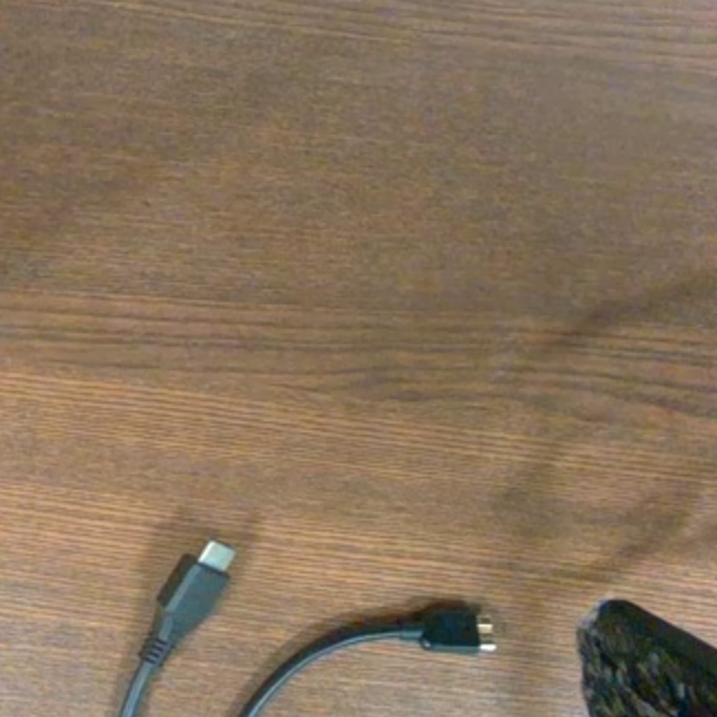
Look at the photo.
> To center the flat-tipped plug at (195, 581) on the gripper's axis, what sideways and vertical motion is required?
Shift 2cm left and 11cm down.
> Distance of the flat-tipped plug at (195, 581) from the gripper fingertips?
Around 17cm to the flat-tipped plug at (195, 581).
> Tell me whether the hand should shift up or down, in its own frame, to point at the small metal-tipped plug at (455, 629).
Move down.
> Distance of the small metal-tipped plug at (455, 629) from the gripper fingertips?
Around 20cm to the small metal-tipped plug at (455, 629).
